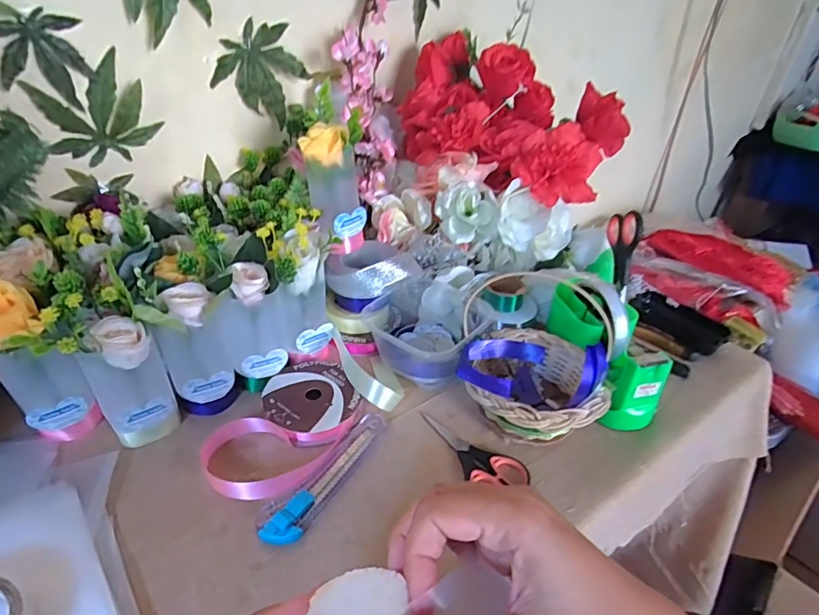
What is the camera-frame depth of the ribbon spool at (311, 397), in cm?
47.4
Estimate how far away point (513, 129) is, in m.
0.527
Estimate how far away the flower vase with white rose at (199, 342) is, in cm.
44.9
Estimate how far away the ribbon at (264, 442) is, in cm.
42.8
